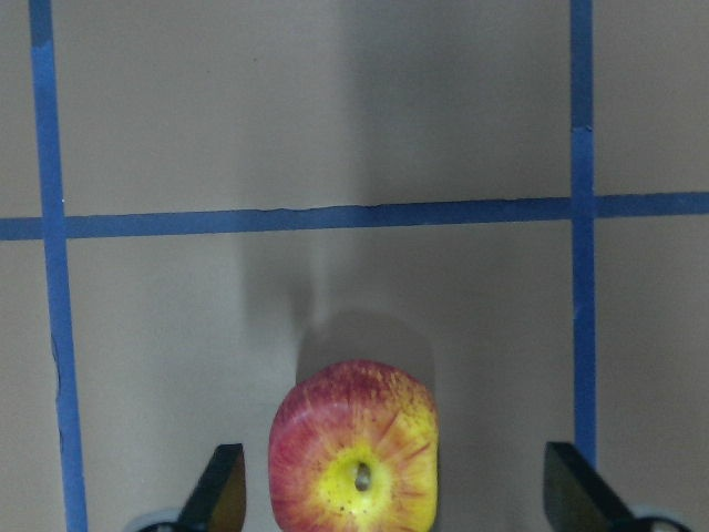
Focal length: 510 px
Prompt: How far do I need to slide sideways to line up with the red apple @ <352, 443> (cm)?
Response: 1.4 centimeters left

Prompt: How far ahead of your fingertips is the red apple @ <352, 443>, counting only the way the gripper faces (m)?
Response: about 0.018 meters

